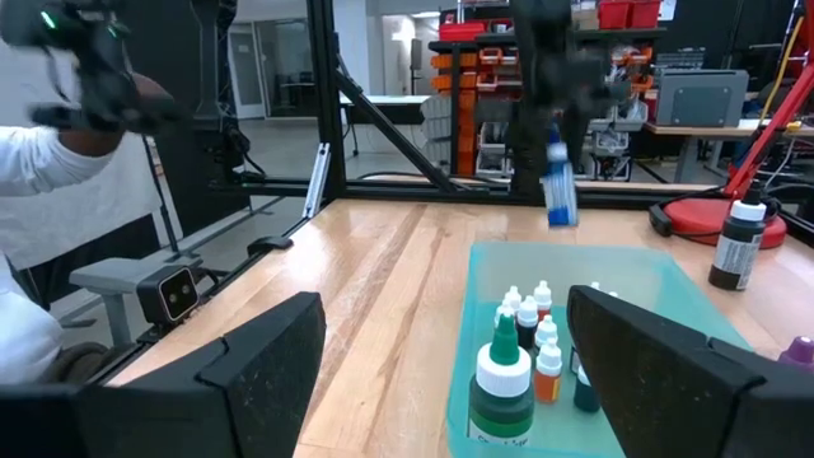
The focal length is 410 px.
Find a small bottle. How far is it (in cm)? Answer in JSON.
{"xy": [550, 358], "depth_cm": 29.1}
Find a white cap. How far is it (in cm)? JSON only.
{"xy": [504, 381], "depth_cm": 20.8}
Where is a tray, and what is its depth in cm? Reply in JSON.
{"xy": [637, 272], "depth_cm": 38.9}
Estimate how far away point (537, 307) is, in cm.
37.3
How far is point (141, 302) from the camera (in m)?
0.390
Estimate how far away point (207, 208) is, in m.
2.765
